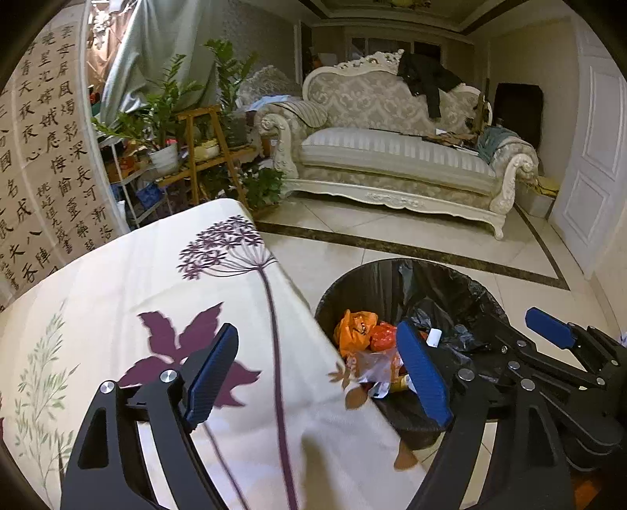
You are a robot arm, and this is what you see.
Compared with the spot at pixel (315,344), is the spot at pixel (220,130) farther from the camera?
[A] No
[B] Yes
[B] Yes
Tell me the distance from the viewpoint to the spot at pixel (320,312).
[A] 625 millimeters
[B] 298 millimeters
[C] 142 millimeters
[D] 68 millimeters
[B] 298 millimeters
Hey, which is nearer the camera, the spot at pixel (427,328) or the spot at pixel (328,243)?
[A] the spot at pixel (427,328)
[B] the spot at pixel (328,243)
[A] the spot at pixel (427,328)
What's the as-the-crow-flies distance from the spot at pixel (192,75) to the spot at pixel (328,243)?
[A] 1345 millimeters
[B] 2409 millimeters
[A] 1345 millimeters
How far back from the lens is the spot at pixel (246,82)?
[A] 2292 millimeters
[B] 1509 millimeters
[A] 2292 millimeters
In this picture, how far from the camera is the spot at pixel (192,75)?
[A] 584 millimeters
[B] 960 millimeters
[B] 960 millimeters
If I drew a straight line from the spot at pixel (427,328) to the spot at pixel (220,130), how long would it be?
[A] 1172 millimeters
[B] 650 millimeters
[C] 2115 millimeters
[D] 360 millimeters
[A] 1172 millimeters
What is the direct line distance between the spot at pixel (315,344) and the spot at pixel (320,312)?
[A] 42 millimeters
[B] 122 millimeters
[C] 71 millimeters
[B] 122 millimeters
